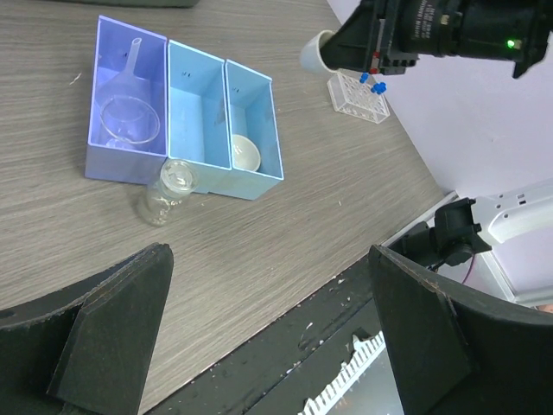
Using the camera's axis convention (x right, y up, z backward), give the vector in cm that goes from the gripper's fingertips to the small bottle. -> (-11.0, 2.9, -19.2)
